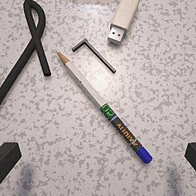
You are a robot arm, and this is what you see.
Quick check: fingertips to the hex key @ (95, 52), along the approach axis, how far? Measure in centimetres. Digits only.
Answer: 6.7
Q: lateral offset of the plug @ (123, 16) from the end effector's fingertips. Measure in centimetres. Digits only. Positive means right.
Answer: 1.8
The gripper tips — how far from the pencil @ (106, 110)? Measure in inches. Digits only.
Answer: 1.4
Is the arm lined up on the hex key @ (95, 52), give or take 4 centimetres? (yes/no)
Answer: no
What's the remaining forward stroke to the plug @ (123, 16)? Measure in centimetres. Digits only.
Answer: 8.0
